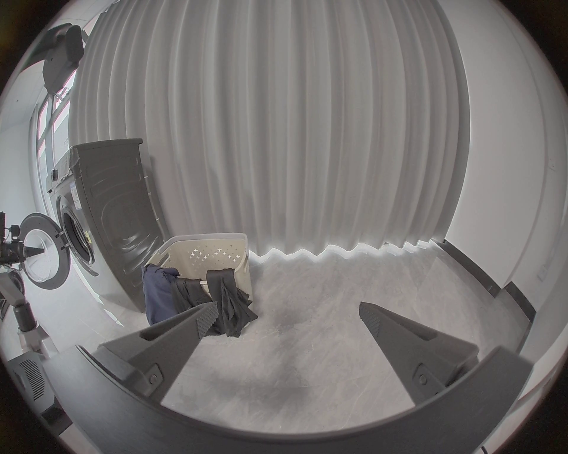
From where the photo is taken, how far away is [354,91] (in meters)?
0.63

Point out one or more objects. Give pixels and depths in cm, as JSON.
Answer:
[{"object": "basket", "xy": [203, 254], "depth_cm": 67.0}]

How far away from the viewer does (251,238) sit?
3.264 ft

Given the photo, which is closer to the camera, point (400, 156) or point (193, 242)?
point (193, 242)

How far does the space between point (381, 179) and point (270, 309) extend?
3.233 ft

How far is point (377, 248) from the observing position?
104.8 cm

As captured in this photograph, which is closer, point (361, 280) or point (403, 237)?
point (361, 280)

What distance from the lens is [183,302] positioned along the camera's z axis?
419 mm

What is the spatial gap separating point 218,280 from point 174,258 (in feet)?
1.20

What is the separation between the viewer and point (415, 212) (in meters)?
0.90

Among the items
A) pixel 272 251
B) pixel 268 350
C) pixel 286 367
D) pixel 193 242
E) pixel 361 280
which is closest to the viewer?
pixel 286 367

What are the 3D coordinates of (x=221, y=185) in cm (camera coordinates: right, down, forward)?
(-35.2, -23.2, 80.9)

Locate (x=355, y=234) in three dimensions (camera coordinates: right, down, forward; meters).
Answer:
(0.483, 0.056, 0.995)

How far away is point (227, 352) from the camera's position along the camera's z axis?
0.48 meters

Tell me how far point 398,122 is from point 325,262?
3.270 feet

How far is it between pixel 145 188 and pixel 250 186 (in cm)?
59.2

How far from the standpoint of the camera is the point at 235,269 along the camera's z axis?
44.0 centimetres

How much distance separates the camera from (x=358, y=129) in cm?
72.7
